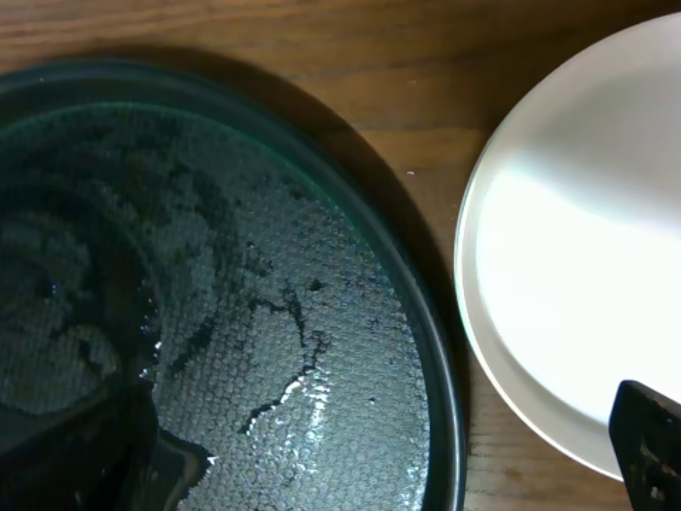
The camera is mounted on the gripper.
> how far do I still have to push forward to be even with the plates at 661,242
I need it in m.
Roughly 0.114 m.
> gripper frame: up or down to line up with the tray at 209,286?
It's down in the gripper's frame.
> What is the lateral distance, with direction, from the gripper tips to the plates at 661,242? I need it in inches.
Estimate: 4.9 in right.
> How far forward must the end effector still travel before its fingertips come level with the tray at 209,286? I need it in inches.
5.2 in forward.
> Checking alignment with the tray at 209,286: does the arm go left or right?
It's left for the tray at 209,286.
